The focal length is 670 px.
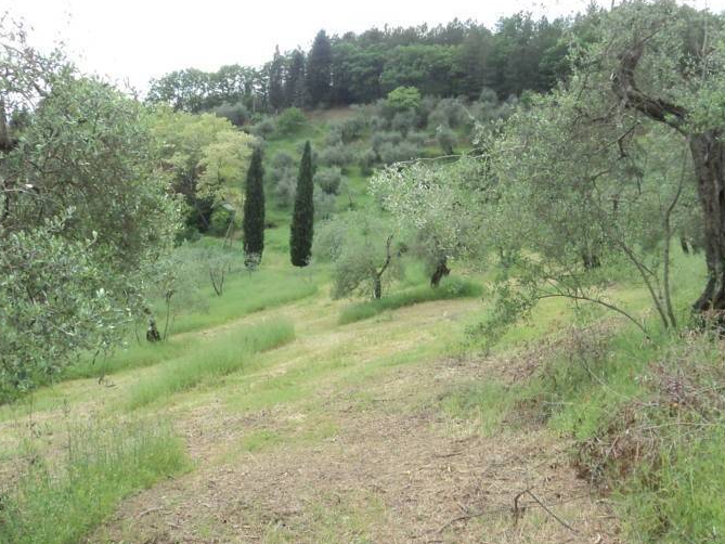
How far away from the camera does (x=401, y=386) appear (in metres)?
11.4

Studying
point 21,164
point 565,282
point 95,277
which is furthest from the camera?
point 565,282

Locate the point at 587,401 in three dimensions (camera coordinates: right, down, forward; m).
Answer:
(2.52, 1.44, 7.53)

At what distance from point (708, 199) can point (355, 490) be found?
21.1 ft

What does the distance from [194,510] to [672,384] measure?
4.73 meters

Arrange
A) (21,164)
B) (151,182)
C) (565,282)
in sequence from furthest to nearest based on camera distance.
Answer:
(565,282) > (151,182) > (21,164)

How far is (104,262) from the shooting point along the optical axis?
25.0ft

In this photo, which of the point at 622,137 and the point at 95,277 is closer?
the point at 95,277

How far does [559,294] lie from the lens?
9.44 metres

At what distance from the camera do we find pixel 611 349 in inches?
358

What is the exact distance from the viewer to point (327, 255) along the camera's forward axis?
36337mm

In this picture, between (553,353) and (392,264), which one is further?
(392,264)

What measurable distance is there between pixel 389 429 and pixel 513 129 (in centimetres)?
478

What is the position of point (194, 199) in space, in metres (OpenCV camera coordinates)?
(-14.98, -6.48, 59.17)

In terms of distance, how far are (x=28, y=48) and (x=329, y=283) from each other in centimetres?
2738

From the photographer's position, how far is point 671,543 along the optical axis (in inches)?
185

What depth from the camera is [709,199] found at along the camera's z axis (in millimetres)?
9361

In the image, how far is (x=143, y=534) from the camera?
6.28 m

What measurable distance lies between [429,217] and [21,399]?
19.2m

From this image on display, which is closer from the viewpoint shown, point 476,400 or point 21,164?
point 21,164

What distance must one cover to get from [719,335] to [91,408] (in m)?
11.8

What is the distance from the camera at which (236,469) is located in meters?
8.04

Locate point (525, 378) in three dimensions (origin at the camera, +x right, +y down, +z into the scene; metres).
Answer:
(2.27, 1.48, 9.38)
